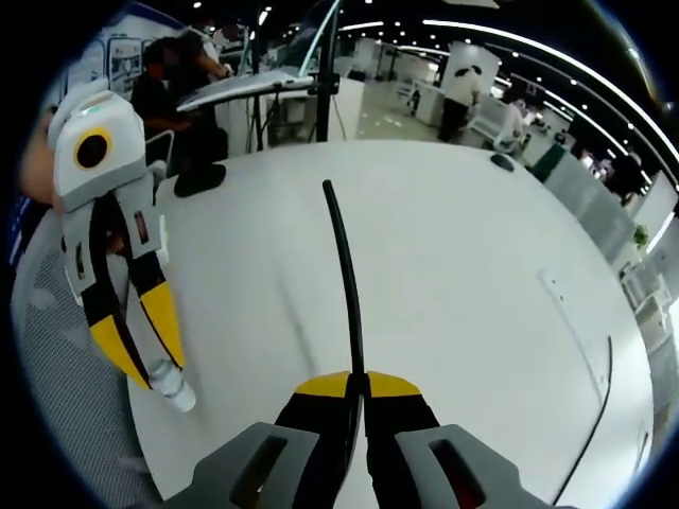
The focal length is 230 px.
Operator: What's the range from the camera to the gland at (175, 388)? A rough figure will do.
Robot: 3 in
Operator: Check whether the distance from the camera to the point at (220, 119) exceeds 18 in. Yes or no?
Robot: Yes
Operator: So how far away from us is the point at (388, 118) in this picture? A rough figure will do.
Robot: 123 in
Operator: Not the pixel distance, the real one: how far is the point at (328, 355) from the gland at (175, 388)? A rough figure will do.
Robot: 5 in
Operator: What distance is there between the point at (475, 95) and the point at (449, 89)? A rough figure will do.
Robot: 16 in
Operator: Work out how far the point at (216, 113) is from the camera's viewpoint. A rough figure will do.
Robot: 42 in
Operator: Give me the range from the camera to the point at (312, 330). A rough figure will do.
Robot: 8 in
